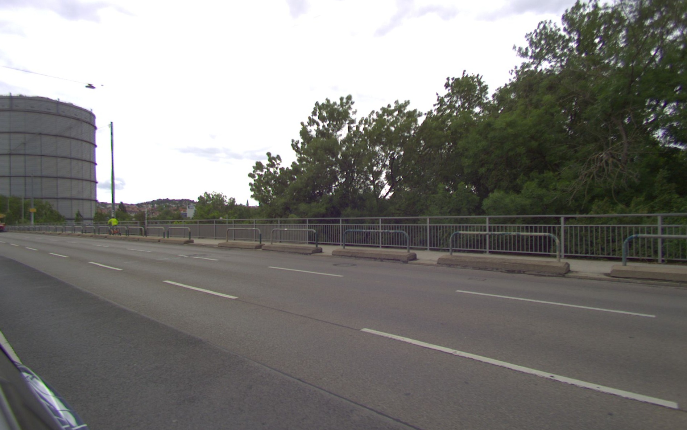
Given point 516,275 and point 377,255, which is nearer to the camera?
point 516,275

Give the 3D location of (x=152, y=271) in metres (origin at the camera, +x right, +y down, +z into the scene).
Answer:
(-5.50, 1.59, 10.33)

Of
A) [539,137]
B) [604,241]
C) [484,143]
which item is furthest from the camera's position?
[539,137]

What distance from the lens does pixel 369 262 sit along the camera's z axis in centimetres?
1200

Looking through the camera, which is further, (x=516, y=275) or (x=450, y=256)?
(x=450, y=256)

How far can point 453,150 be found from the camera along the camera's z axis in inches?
905

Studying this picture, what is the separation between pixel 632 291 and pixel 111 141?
4544 cm

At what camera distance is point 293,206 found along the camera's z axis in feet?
68.3

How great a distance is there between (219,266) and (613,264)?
11300mm

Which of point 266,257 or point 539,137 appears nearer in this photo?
point 266,257

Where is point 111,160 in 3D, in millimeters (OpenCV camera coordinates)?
(-25305, -5766, 39029)

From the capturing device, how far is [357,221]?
63.9 ft

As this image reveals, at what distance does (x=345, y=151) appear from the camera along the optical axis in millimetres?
19050

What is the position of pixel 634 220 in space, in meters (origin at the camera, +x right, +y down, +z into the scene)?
(8.59, 0.15, 10.86)

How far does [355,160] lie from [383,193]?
8.36 ft

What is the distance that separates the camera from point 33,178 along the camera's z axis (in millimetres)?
67925

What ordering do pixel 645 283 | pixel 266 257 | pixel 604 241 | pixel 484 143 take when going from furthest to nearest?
pixel 484 143, pixel 266 257, pixel 604 241, pixel 645 283

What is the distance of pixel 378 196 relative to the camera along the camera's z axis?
20705 mm

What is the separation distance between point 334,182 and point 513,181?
31.6ft

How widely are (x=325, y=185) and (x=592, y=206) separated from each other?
12.1 meters

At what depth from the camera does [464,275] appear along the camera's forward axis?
9262 millimetres

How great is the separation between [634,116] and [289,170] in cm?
1914

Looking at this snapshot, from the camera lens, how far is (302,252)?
1453cm
